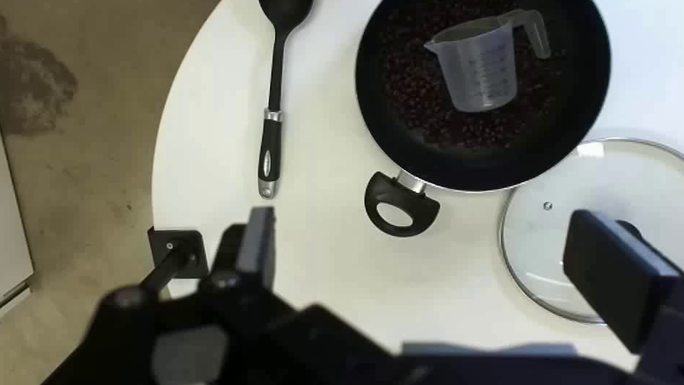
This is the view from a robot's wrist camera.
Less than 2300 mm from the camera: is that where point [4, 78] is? Yes
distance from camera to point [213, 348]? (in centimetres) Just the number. 11.3
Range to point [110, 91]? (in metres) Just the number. 1.469
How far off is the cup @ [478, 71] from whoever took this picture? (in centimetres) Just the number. 54.6
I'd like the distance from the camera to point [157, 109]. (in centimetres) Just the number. 146.6
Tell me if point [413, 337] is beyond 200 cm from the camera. No
